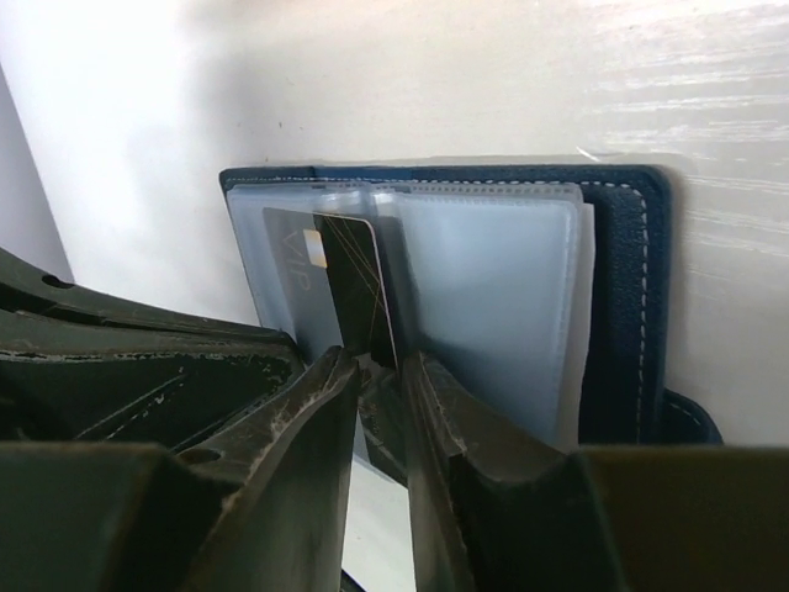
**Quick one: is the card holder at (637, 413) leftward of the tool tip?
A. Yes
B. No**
B.

